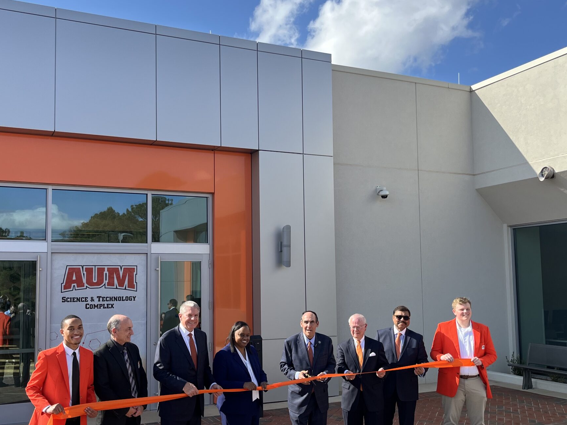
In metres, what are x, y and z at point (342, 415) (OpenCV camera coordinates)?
(0.92, 3.21, 9.04)

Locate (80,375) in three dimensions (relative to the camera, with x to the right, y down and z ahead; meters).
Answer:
(-1.71, 1.37, 4.72)

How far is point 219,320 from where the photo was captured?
32.3ft

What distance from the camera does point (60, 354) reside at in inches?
183

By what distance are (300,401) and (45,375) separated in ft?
7.99

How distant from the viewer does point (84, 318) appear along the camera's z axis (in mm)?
8907

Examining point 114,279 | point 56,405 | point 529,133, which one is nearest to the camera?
point 56,405

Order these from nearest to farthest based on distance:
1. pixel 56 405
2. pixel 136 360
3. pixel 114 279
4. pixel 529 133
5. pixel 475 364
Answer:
pixel 56 405
pixel 136 360
pixel 475 364
pixel 114 279
pixel 529 133

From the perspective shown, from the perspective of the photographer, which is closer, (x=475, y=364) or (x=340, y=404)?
(x=475, y=364)

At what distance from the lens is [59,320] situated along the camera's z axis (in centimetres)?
873

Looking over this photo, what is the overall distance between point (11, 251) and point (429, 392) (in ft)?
25.8

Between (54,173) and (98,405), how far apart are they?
5220 millimetres

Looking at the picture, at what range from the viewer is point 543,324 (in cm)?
1257

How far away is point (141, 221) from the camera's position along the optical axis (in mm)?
9590

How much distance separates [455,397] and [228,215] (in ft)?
17.0

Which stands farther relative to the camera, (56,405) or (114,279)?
(114,279)

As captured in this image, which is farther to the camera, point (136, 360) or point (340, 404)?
point (340, 404)

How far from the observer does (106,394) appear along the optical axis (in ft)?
15.9

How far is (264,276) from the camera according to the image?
393 inches

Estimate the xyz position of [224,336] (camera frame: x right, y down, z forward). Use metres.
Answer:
(-1.01, 2.14, 9.83)

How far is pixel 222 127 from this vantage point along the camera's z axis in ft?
33.0

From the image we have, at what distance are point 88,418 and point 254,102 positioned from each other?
5.94 meters

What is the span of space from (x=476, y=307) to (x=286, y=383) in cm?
829
